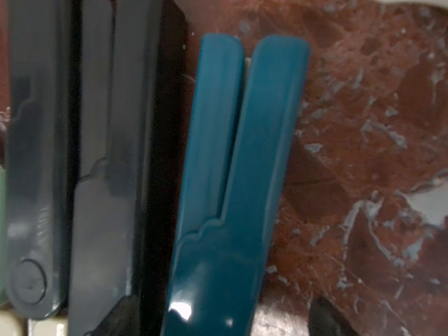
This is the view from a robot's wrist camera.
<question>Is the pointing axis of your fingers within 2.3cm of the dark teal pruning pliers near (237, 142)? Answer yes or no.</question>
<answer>no</answer>
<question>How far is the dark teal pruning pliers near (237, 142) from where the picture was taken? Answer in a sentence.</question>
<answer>The camera is separated from the dark teal pruning pliers near (237, 142) by 8.9cm.</answer>
